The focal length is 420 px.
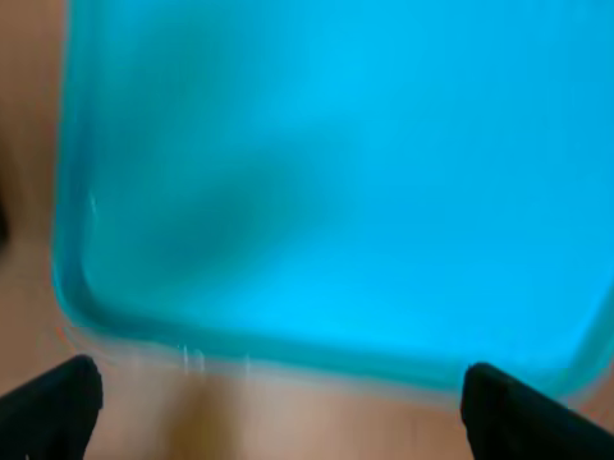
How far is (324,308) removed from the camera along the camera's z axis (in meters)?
0.301

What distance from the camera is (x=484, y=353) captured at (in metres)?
0.336

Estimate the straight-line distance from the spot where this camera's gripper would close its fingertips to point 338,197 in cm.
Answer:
19.0

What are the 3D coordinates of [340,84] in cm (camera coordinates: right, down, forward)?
(2.0, -8.7, 25.2)

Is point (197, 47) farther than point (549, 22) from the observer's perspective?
No

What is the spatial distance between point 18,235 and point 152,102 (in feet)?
0.405

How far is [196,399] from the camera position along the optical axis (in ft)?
1.031

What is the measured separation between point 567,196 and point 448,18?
0.492 ft

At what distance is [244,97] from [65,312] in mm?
176

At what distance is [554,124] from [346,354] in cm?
21.2

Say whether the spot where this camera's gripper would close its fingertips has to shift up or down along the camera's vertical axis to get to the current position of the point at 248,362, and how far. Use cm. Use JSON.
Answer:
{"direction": "down", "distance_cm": 6.5}

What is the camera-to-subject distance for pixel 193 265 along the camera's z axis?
0.275 meters

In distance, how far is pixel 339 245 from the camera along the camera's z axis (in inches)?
11.28

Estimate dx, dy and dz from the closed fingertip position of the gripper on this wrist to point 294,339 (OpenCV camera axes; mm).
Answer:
(-3, 46, 211)

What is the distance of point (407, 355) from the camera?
12.84 inches

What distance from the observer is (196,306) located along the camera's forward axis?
0.936 ft

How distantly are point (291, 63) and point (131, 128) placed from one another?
0.335 ft

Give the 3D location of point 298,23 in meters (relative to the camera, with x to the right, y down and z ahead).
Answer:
(-0.005, -0.118, 0.237)

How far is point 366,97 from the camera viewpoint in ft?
0.841

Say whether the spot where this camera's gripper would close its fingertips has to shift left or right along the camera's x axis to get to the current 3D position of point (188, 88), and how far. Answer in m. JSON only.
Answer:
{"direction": "left", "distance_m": 0.063}

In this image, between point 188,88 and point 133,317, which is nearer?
point 188,88

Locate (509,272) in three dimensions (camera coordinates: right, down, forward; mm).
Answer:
(149, 32, 314)

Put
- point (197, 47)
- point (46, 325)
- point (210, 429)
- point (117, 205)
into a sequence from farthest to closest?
1. point (210, 429)
2. point (46, 325)
3. point (117, 205)
4. point (197, 47)

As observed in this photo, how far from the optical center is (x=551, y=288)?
32.4cm

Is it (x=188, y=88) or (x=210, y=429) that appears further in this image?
(x=210, y=429)

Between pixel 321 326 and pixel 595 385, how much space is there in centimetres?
25.3

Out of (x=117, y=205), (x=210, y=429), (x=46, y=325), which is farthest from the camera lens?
(x=210, y=429)
